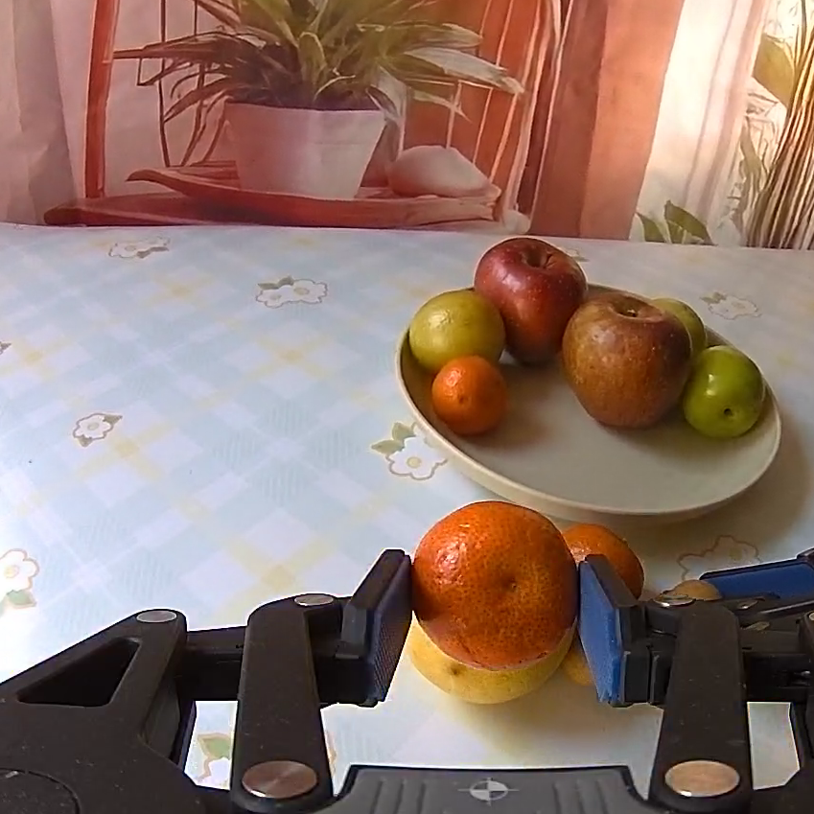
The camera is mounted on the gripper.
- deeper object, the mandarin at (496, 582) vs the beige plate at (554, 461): beige plate
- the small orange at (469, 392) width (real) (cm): 3
